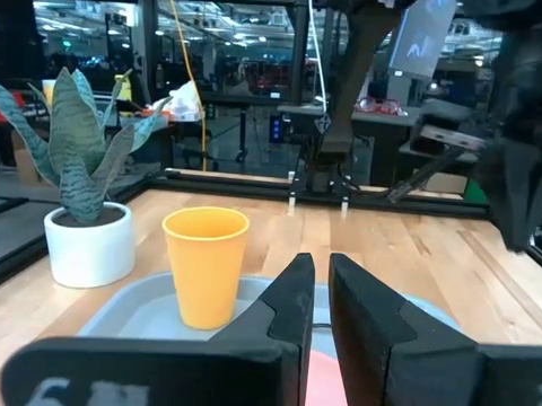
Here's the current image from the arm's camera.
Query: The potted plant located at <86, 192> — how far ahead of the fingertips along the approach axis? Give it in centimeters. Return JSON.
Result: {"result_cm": 29.9}
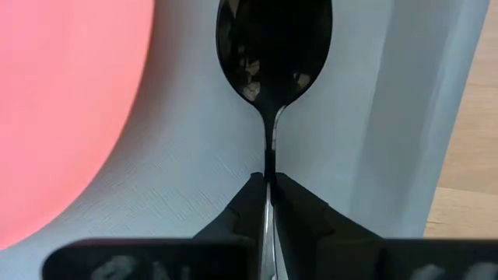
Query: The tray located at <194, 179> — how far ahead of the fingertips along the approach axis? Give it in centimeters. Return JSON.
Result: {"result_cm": 0.5}
